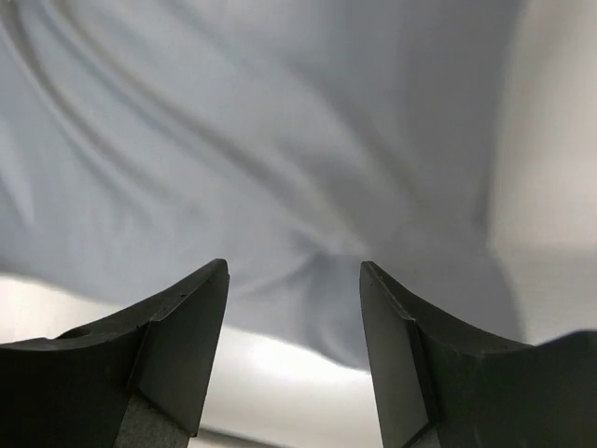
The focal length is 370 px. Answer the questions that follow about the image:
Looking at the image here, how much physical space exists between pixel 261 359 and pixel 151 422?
351 millimetres

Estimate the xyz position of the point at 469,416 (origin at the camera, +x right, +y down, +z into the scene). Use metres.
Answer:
(0.026, 0.030, 0.056)

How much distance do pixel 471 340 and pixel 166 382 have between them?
0.069 meters

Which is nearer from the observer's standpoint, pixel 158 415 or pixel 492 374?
pixel 492 374

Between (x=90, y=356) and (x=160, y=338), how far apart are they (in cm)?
2.6

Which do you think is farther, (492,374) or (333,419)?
(333,419)

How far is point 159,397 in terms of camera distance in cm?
8.3

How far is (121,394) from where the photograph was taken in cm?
6.6

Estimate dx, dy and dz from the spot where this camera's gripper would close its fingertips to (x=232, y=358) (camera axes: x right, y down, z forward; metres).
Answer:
(-0.078, 0.137, 0.277)

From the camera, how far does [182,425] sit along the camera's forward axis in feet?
0.319

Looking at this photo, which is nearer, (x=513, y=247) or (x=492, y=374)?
(x=492, y=374)

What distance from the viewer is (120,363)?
0.065 m

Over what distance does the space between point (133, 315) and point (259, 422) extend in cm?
38.3

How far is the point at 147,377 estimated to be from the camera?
7.6cm

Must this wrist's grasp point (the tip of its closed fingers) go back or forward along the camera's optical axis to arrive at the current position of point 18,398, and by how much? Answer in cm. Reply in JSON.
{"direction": "back", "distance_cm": 10.2}

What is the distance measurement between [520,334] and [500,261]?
6.5 centimetres

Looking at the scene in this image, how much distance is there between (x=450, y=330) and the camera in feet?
0.262

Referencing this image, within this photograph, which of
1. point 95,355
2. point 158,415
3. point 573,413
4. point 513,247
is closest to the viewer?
point 573,413

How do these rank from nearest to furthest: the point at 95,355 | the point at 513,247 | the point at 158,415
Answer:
the point at 95,355 → the point at 158,415 → the point at 513,247

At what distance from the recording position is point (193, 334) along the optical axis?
106 mm

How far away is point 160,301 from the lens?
99mm

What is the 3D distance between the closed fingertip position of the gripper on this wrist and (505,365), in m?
0.110

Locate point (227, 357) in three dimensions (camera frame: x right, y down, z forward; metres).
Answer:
(-0.091, 0.156, 0.429)

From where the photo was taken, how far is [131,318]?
0.285 ft

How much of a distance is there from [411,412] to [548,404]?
4.3 cm

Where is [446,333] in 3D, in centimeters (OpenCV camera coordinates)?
(3.0, 2.3, 7.8)

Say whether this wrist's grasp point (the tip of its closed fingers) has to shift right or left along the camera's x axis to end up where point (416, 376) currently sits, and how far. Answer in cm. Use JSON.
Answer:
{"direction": "right", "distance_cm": 2.8}
